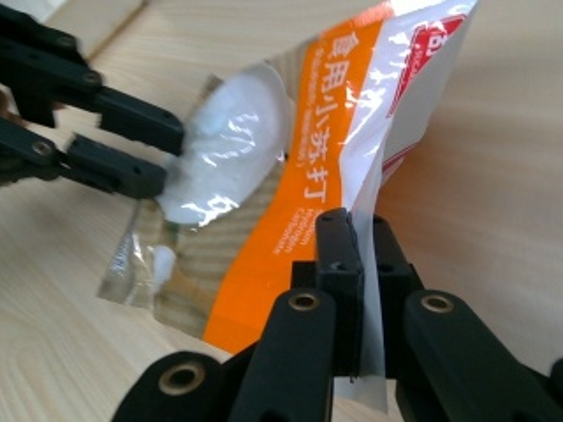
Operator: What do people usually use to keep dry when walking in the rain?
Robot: An umbrella
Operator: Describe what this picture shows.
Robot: A black gripper pinches an orange and white package with Chinese writing over a light wood-look surface, with another black gripper at the left.
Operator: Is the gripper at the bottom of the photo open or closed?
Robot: Closed, pinching the package
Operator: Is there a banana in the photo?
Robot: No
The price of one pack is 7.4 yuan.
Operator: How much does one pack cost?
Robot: 7.4 yuan
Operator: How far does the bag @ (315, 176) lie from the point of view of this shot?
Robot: 13.2cm
